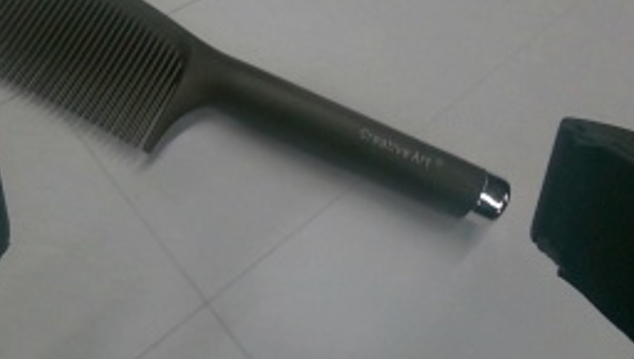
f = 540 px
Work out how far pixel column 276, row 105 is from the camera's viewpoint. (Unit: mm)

around 179 mm

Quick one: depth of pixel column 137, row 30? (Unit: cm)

around 17.7 cm

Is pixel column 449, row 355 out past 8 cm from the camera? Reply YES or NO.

YES

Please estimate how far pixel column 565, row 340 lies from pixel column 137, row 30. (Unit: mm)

around 181 mm

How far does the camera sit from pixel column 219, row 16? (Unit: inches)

around 8.0 in

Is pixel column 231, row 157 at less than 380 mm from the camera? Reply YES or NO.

YES

